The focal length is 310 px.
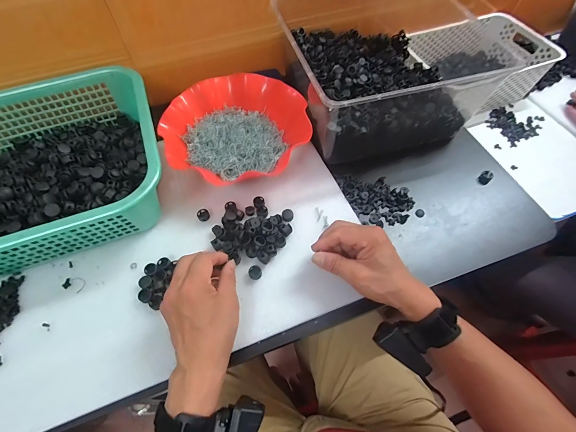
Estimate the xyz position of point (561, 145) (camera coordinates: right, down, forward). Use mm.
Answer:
(614, -158, 687)

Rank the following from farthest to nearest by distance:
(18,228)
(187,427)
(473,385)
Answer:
(18,228), (473,385), (187,427)

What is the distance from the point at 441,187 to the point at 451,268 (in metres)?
0.140

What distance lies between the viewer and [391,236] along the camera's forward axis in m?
0.444

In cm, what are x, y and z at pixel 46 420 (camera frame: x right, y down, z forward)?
(-26.3, 22.3, 33.3)

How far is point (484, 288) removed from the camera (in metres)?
0.803

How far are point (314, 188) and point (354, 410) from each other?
1.114 ft

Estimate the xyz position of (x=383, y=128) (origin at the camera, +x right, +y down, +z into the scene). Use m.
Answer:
(0.147, -0.134, 0.470)

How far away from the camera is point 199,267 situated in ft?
1.071

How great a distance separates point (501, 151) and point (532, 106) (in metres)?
0.193

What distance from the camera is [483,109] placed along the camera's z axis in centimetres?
73.3

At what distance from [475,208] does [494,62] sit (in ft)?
1.765

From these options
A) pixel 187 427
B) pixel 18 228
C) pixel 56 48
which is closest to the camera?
pixel 187 427

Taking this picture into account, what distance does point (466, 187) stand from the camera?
1.641ft

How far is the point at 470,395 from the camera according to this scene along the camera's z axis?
0.342 m

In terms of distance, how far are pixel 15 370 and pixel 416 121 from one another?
628 millimetres

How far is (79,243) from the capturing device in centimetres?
39.8

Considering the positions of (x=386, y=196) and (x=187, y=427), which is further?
(x=386, y=196)

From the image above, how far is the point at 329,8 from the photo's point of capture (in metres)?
0.633

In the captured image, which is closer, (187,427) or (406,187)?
(187,427)

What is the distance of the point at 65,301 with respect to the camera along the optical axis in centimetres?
39.3

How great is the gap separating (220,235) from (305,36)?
41.0 cm

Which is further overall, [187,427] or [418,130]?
[418,130]
